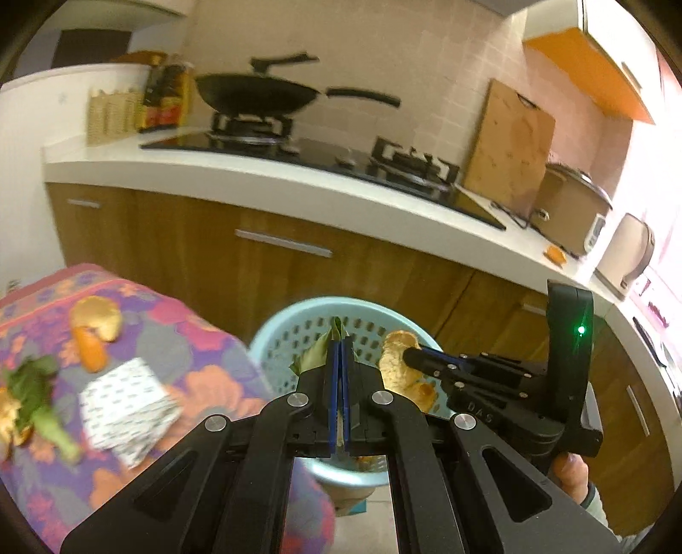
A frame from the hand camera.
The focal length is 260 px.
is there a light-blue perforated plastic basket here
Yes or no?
yes
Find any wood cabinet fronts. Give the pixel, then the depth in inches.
(375,272), 15.5 inches
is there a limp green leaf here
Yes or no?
yes
